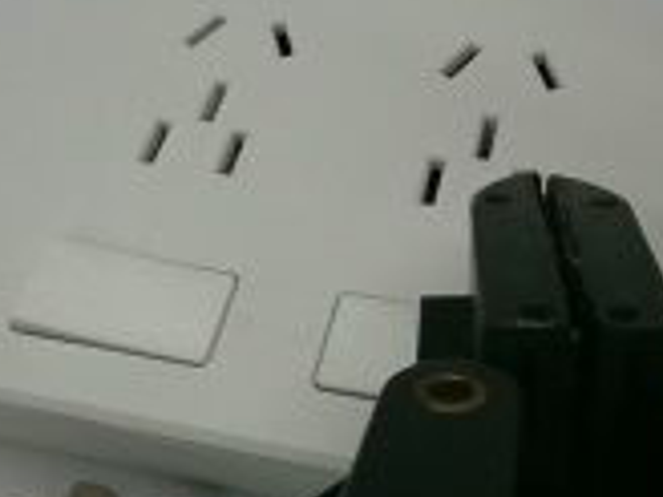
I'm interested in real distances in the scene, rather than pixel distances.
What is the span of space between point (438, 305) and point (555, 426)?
22 mm

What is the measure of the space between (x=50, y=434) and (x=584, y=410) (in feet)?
0.270

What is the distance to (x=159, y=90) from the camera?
14.6 cm

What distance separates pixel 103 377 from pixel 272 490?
0.027m

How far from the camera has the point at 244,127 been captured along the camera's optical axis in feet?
0.455

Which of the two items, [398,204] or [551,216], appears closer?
[551,216]

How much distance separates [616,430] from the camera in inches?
2.99

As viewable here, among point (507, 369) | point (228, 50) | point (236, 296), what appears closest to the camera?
point (507, 369)

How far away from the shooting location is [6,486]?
0.470ft

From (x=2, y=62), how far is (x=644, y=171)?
0.350 feet

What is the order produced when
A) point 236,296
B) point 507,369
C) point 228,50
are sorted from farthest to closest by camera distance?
point 228,50
point 236,296
point 507,369

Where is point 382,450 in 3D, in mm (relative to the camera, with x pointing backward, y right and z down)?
(-66, 4, 15)

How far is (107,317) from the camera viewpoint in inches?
4.94

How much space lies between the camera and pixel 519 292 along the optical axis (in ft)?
0.263

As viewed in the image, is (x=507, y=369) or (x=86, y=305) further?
(x=86, y=305)

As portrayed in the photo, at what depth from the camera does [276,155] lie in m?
0.135

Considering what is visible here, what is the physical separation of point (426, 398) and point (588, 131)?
69 mm

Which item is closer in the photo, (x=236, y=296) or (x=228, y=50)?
(x=236, y=296)

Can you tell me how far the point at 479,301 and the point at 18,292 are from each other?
0.248 ft

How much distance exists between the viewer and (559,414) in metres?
0.077

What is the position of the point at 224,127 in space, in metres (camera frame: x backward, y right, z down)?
(-0.139, -0.016, -0.019)

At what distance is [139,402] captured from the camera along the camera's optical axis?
119mm

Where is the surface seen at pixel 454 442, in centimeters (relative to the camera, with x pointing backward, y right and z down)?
(-6.6, 0.9, 1.4)
